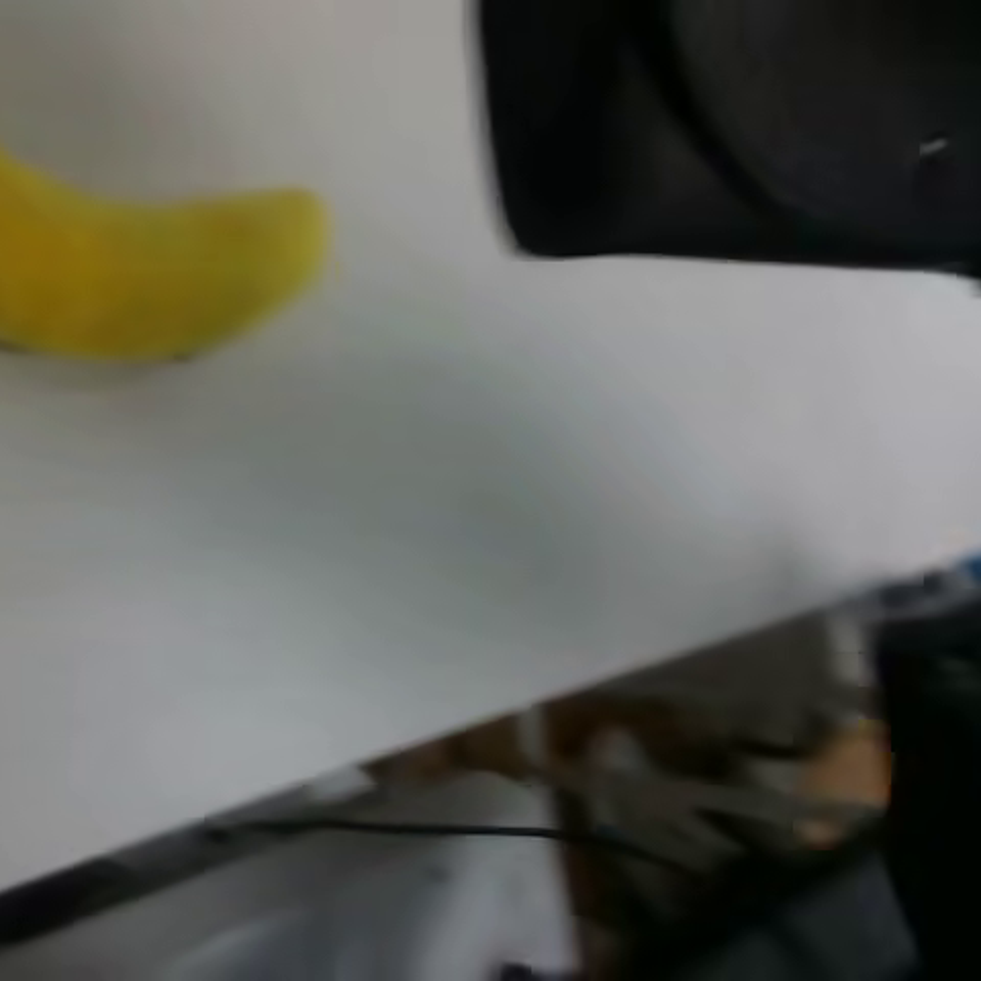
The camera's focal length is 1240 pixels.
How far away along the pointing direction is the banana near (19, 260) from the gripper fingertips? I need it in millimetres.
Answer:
The approach depth from the fingertips to the banana near (19, 260) is about 242 mm.
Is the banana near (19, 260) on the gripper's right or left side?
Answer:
In this image, the banana near (19, 260) sits on the gripper's left.
